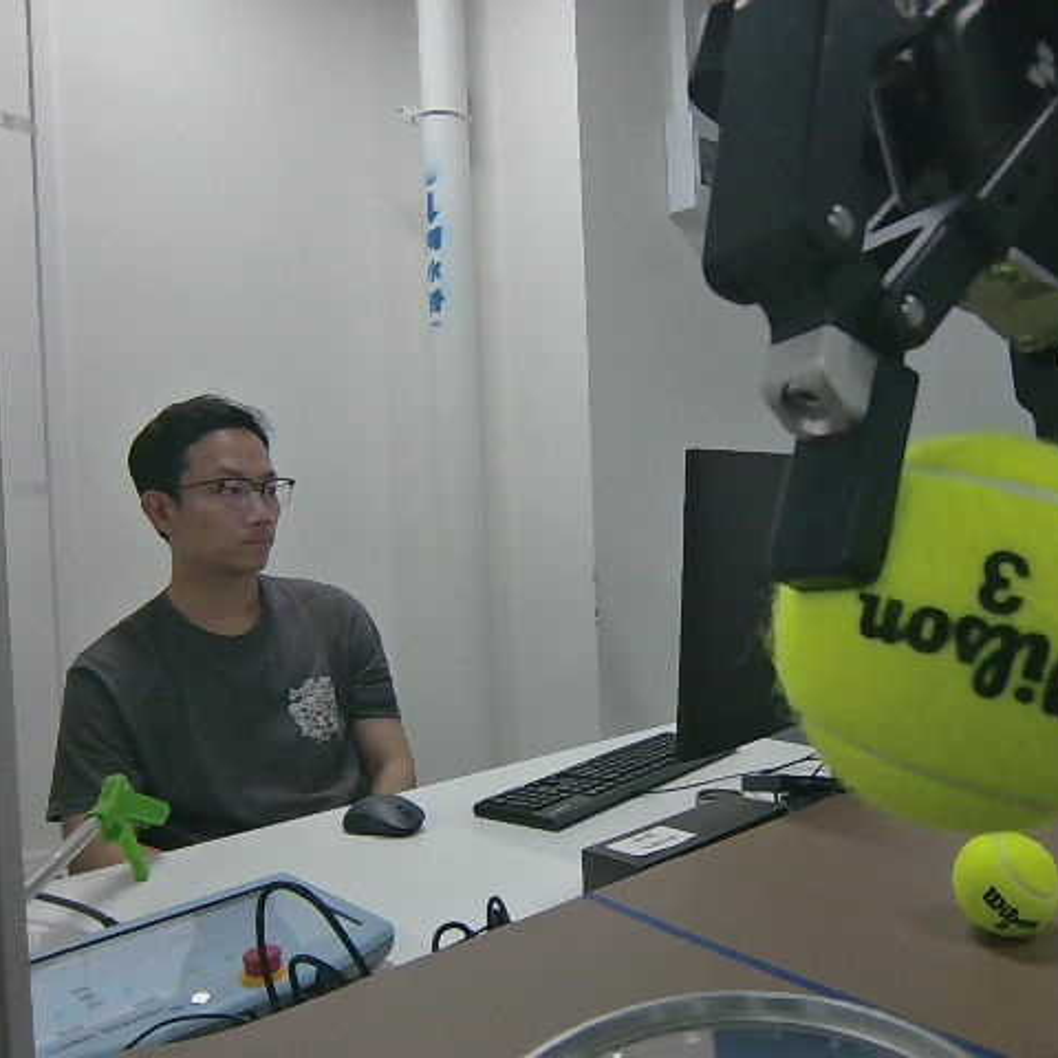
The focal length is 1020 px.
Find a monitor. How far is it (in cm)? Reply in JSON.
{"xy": [732, 704], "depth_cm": 109.2}
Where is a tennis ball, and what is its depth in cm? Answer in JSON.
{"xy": [997, 684], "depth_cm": 17.2}
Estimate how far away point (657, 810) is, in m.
1.31
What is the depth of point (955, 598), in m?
0.17
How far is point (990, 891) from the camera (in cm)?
65.7
